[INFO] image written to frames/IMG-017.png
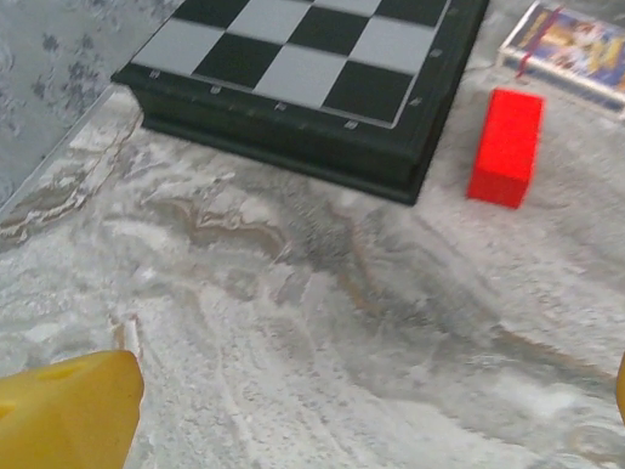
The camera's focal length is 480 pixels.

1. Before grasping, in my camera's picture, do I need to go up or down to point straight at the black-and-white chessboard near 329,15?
up
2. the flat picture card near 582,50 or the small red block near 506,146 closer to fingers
the small red block
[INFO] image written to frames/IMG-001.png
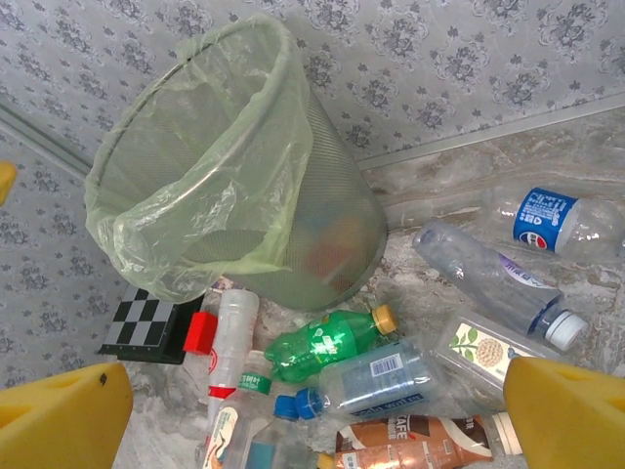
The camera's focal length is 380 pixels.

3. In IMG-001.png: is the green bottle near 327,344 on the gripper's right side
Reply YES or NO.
YES
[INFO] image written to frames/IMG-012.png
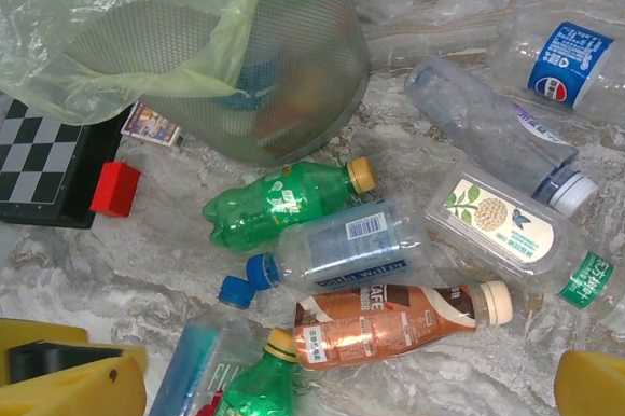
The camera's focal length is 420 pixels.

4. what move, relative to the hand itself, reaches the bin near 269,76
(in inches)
left 2 inches, then up 1 inch, then forward 10 inches
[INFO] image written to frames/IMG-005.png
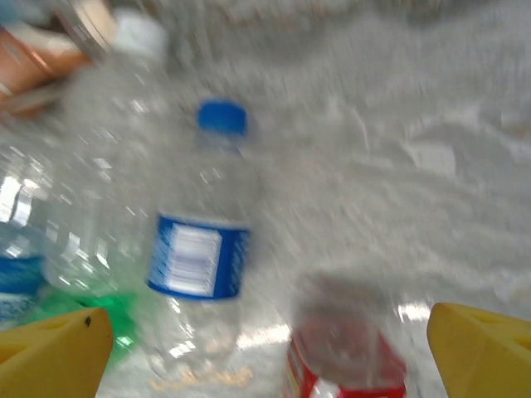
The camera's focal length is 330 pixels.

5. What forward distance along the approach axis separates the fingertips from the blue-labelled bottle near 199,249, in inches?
3 inches
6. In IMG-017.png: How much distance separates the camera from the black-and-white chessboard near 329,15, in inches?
11 inches
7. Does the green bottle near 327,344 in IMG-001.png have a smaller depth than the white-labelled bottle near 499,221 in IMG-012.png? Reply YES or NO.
NO
